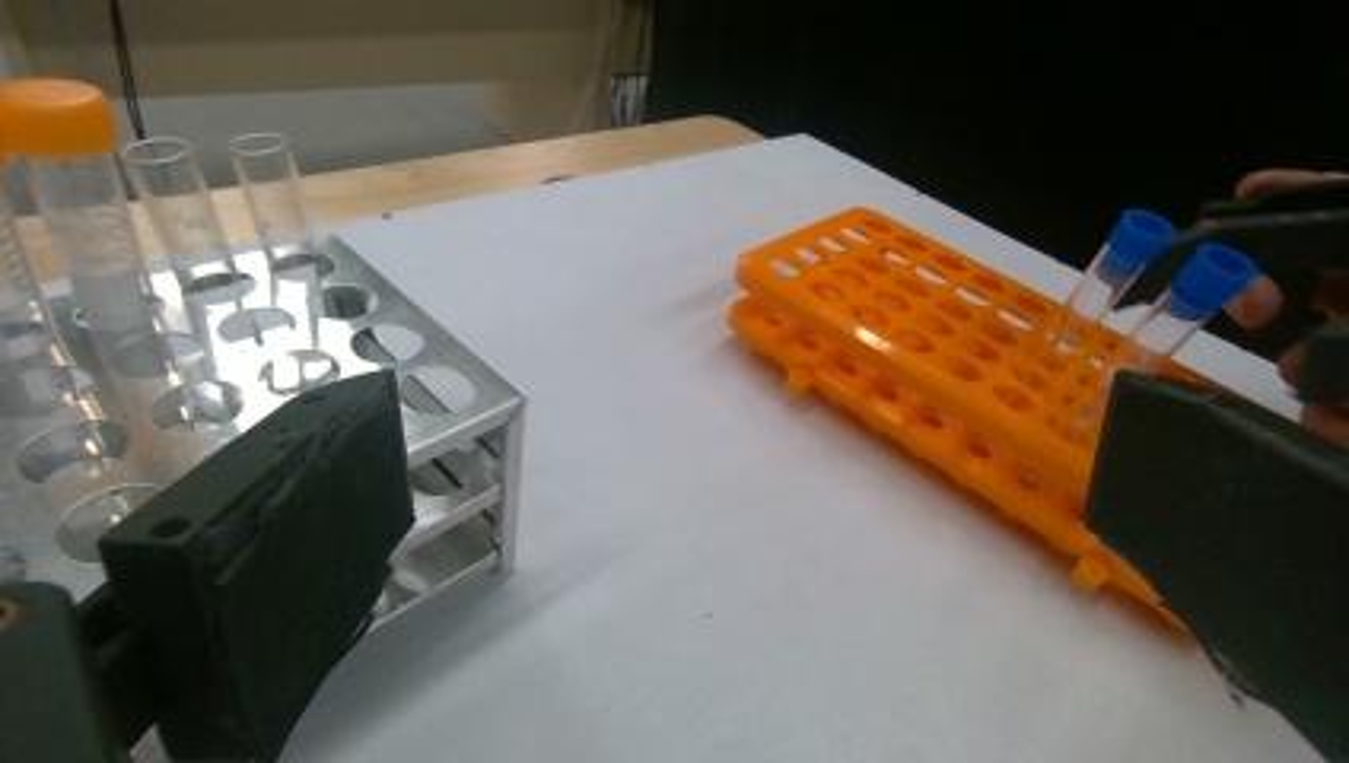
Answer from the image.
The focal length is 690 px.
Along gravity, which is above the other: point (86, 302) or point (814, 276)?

point (86, 302)

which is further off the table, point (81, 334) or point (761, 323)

point (81, 334)

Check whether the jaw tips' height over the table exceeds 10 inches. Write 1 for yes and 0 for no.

0

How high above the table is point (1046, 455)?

1.7 inches

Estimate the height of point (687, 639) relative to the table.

0.0 inches

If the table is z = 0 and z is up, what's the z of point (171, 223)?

3.8 inches

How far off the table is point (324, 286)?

3.0 inches

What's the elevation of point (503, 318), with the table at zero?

0.0 inches

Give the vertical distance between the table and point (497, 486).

1.7 inches

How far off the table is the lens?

7.8 inches

